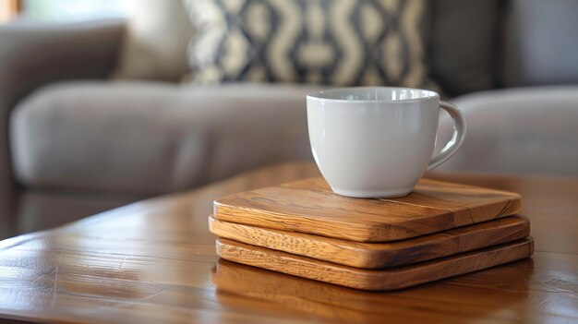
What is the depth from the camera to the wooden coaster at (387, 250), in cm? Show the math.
Edges: (210, 232), (529, 232)
Physical size across the line of sight ≈ 19.2 cm
Size in the image = 529 - 210 = 319 px
Focal length ≈ 1210 px
Depth = focal length × physical size / size in the image = 1210 × 19.2 / 319 = 72.8 cm
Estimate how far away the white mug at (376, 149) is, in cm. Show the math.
Edges: (308, 135), (465, 135)
Physical size across the line of sight ≈ 10.0 cm
Size in the image = 465 - 308 = 157 px
Depth = focal length × physical size / size in the image = 1210 × 10.0 / 157 = 77.1 cm
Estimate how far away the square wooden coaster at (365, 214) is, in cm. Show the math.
Edges: (212, 206), (518, 212)
Physical size across the line of sight ≈ 19.1 cm
Size in the image = √((518 - 212)² + (212 - 206)²) = 306 px
Depth = focal length × physical size / size in the image = 1210 × 19.1 / 306 = 75.5 cm
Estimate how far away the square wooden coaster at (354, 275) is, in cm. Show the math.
Edges: (216, 255), (531, 255)
Physical size across the line of sight ≈ 18.8 cm
Size in the image = 531 - 216 = 315 px
Depth = focal length × physical size / size in the image = 1210 × 18.8 / 315 = 72.2 cm
